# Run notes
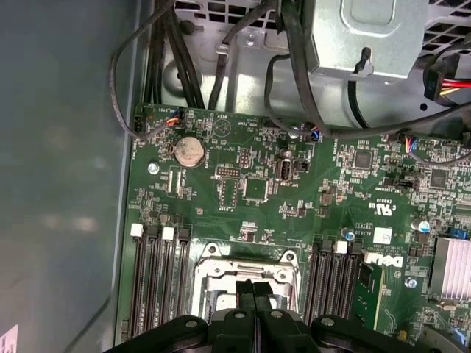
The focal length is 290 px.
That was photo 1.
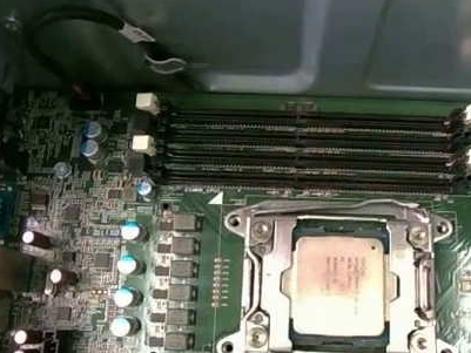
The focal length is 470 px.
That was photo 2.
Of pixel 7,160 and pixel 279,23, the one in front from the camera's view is pixel 279,23.
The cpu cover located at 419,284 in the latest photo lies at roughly 19.1cm from the camera.
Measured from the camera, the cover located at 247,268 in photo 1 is 20.3cm away.
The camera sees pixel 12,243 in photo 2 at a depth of 21.9cm.
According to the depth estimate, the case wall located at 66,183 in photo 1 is 12.6cm from the camera.
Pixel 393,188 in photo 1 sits 20.9cm from the camera.
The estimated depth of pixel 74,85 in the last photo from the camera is 22.2cm.
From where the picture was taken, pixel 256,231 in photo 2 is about 20.4cm away.
